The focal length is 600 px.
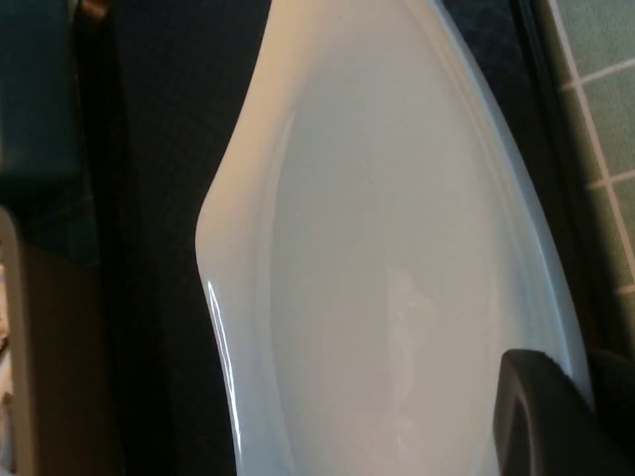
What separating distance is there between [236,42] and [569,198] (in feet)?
0.763

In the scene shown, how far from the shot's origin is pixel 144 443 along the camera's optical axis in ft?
1.310

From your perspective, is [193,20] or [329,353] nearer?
[329,353]

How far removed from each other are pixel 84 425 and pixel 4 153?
17.3 centimetres

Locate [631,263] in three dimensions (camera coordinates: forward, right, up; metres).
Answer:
(0.265, 0.139, -0.011)

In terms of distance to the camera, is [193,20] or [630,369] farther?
[193,20]

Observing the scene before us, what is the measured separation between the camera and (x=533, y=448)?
0.288 feet

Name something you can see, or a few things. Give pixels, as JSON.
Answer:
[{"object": "plate", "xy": [376, 265]}]

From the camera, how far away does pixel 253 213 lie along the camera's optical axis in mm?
258

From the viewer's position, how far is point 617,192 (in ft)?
0.886

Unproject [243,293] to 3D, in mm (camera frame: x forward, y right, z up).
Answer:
(264, -33, -25)

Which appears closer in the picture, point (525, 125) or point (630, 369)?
point (630, 369)

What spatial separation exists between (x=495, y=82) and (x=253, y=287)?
6.24 inches

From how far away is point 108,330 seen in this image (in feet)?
1.340

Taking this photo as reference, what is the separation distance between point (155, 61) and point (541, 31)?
0.872ft

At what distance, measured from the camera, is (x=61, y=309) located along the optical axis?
36.7cm

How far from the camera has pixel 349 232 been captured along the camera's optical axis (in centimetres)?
21.9

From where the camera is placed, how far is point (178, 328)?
40.0 centimetres
